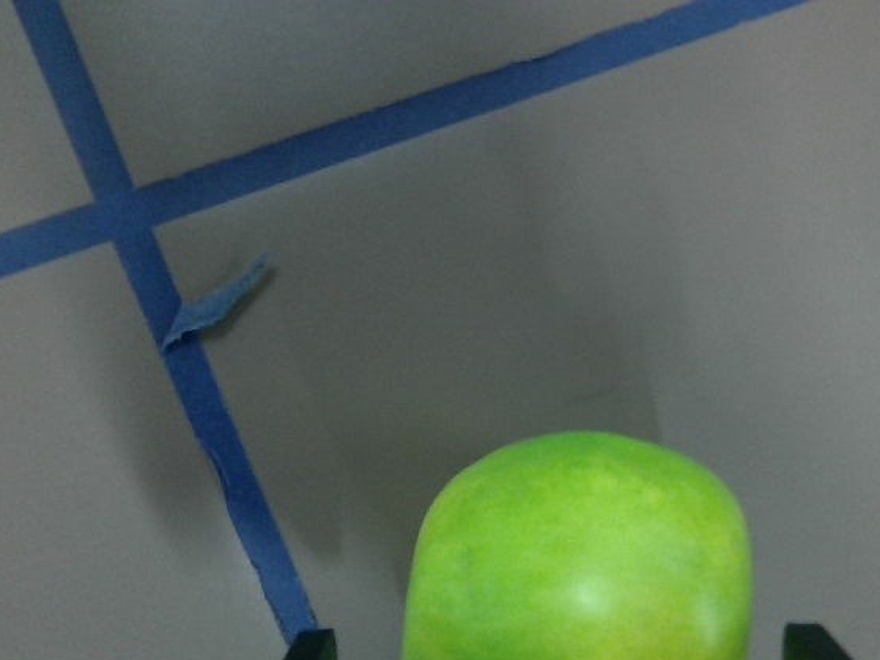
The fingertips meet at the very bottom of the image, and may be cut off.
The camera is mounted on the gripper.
Prompt: fingertips—the green apple near <576, 626> distance? Roughly is fine.
Response: The green apple near <576, 626> is 3 centimeters away.

